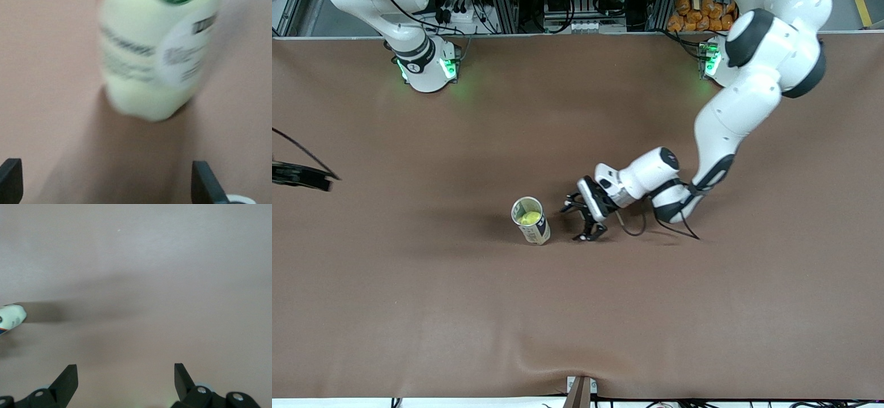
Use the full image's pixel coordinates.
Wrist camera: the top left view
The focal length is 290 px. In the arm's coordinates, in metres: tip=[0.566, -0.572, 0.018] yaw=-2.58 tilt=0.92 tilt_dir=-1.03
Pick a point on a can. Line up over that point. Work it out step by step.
Can: pixel (160, 14)
Spot straight below the gripper: (108, 189)
Error right in the image ~ 0.026 m
Error up in the image ~ 0.040 m
Image right, in the arm's axes = (cos(yaw), sin(yaw)) = (cos(-2.58), sin(-2.58)) = (-0.846, -0.533)
Image up, in the arm's axes = (-sin(yaw), cos(yaw)) = (0.533, -0.846)
Move = error right * image right + error up * image up = 0.026 * (-0.846, -0.533) + 0.040 * (0.533, -0.846) = (-0.001, -0.048) m
New position = tip + move = (0.566, -0.572) + (-0.001, -0.048) = (0.565, -0.620) m
Distance to move = sqrt((-0.001)**2 + (-0.048)**2) = 0.048 m
Lined up before the move (within 0.02 m)? 0.048 >= 0.02, so no
